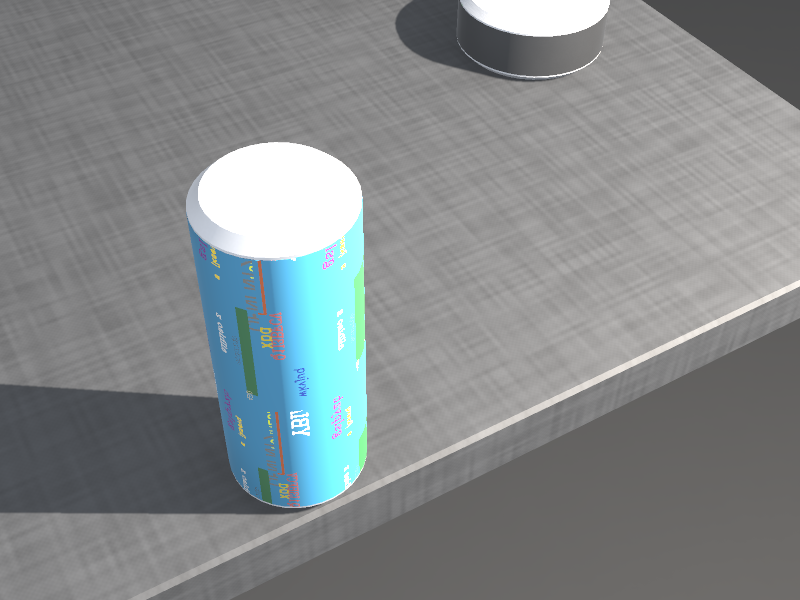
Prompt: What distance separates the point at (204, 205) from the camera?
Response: about 12.3 inches

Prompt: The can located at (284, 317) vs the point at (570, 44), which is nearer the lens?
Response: the can located at (284, 317)

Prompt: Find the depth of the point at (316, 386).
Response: about 13.7 inches

